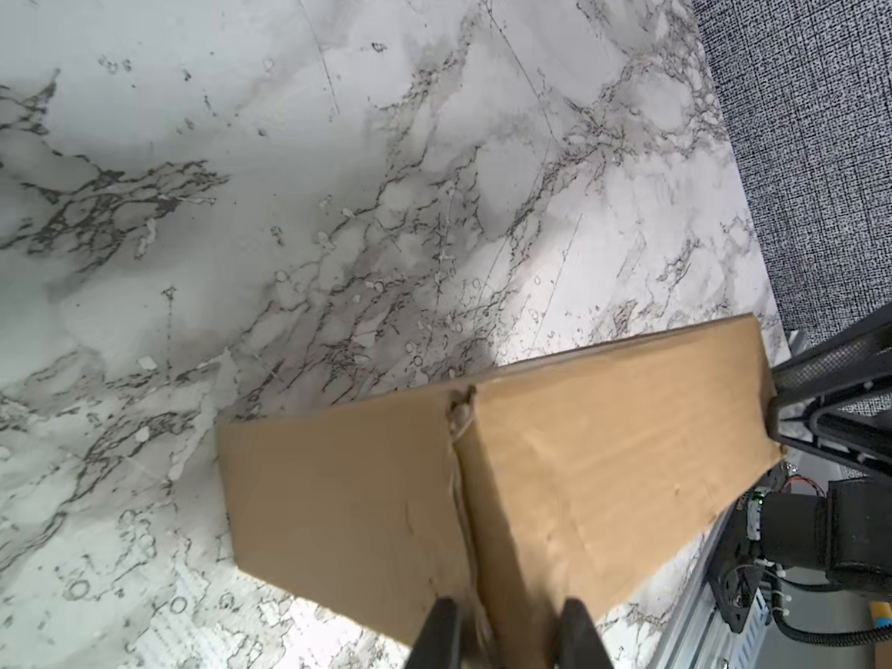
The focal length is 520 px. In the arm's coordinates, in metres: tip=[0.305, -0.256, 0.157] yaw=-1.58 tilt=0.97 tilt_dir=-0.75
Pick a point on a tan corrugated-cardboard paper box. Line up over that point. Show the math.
Tan corrugated-cardboard paper box: pixel (516, 487)
Going straight down, the gripper lands at: (340, 566)
Offset right in the image ~ -0.006 m (measured parallel to the ground, though from here the point appears right of the landing spot)
Offset up in the image ~ 0.023 m
Image right, in the arm's axes = (cos(yaw), sin(yaw)) = (cos(-1.58), sin(-1.58)) = (-0.009, -1.000)
Image up, in the arm's axes = (-sin(yaw), cos(yaw)) = (1.000, -0.009)
Move = offset right * image right + offset up * image up = -0.006 * (-0.009, -1.000) + 0.023 * (1.000, -0.009) = (0.023, 0.006) m
Target = tip + move = (0.305, -0.256) + (0.023, 0.006) = (0.328, -0.250) m
Length of the move = sqrt(0.023**2 + 0.006**2) = 0.024 m
Lined up before the move (within 0.02 m)? 0.024 >= 0.02, so no
